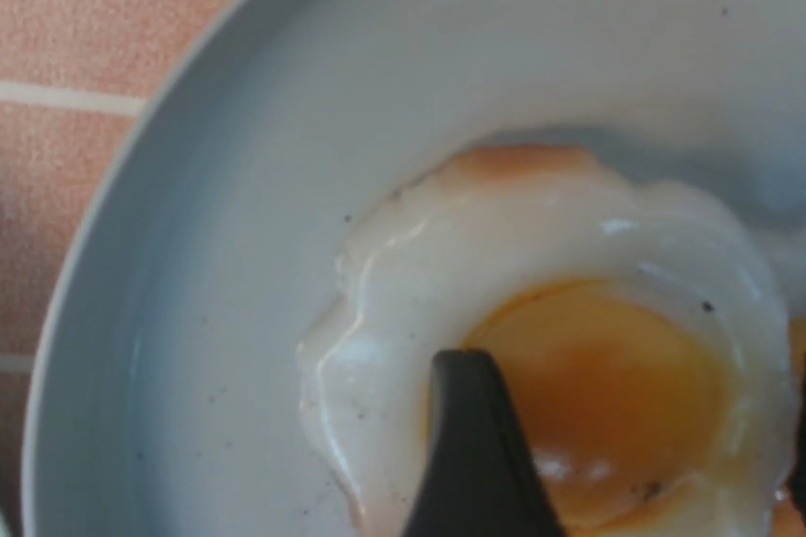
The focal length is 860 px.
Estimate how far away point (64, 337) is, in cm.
11.0
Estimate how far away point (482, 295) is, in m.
0.123
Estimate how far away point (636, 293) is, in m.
0.121
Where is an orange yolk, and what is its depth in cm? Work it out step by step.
Pixel: (613, 378)
Edge pixels: (553, 286), (672, 500)
Size in pixels = √((672 - 553)² + (500 - 286)²) = 245 px
Physical size ≈ 3.5 cm
Depth = focal length · physical size / size in pixels = 860 · 3.5 / 245 = 12.3 cm
